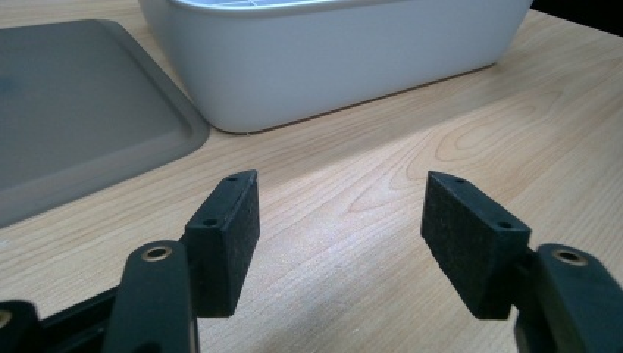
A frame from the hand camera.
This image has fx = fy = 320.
What's the distance to pixel column 376, row 318 from the camera position? No need to be exact. Reply in plain English.
I'd say 129 millimeters.
How far is pixel column 85, row 47 from me, looking through this camera? No need to be exact. Reply in plain English.
Approximately 261 millimeters.
In this picture, how far from the camera is pixel column 197, row 91? No need to be exact. Reply in plain English.
Its depth is about 192 millimeters.
What's the difference between how far pixel column 535, row 137 is and how far pixel column 566, row 230 is from the camera? No need to be exact. Reply in plain English.
Looks like 60 millimeters.
is pixel column 299, row 137 further away than 500 millimeters from cam
Nope
distance from camera to pixel column 420, row 240? No need to be exact. Reply in plain English.
About 158 millimeters from the camera.
